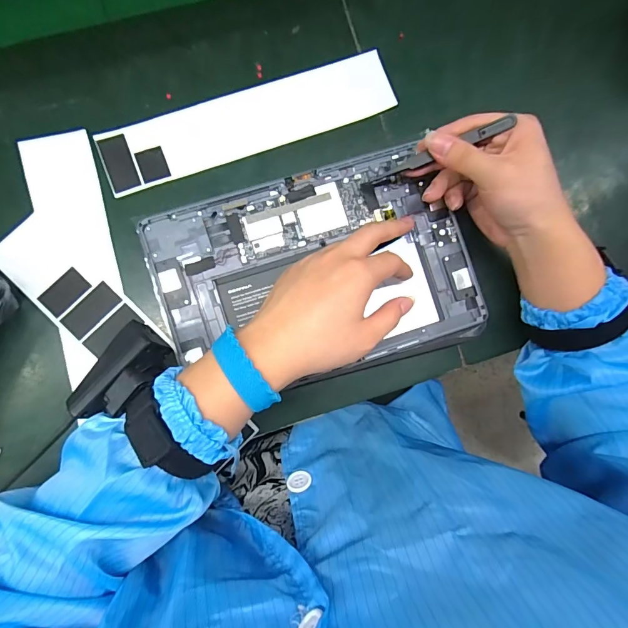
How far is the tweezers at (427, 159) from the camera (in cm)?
30.4
